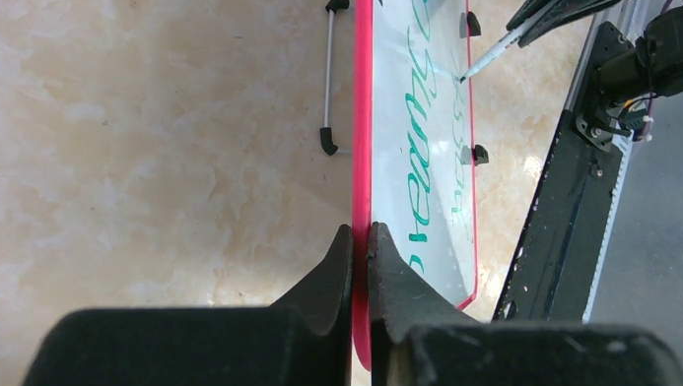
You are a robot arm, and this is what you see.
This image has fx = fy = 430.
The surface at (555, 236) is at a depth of 49 centimeters.
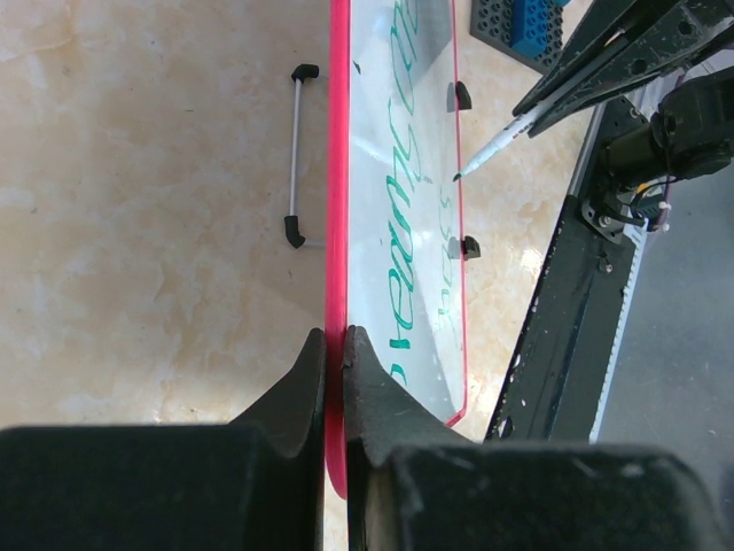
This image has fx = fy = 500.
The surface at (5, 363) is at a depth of 28 centimeters.
